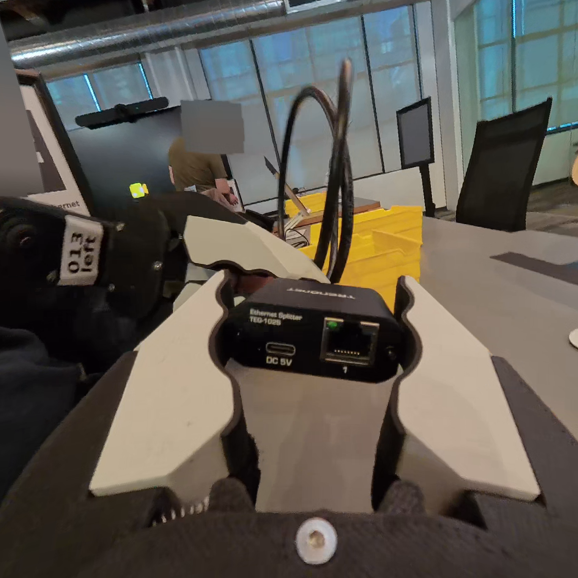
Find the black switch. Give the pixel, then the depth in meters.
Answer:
[311, 330], 0.097 meters

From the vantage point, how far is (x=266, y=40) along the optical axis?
4.84 m

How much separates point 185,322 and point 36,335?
36.6 cm

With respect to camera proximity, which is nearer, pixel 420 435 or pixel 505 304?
pixel 420 435

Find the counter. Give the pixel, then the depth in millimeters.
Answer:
(524, 323), 403 millimeters

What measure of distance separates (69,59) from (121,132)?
135.8cm

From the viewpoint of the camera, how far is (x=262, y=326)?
0.10m

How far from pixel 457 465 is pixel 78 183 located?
907 millimetres

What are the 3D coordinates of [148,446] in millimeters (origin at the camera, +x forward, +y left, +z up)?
(67, 27, -31)

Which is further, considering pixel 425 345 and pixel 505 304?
pixel 505 304

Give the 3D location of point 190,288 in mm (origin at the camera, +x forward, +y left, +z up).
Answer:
(200, 55, -1)

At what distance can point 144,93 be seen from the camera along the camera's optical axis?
487.3 centimetres

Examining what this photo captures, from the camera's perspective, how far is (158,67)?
15.228 ft

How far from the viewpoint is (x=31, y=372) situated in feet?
1.06

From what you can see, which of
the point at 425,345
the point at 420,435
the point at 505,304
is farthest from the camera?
the point at 505,304

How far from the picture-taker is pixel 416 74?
4.97 metres

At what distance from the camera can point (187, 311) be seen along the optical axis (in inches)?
4.22

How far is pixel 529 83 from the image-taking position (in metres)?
4.87
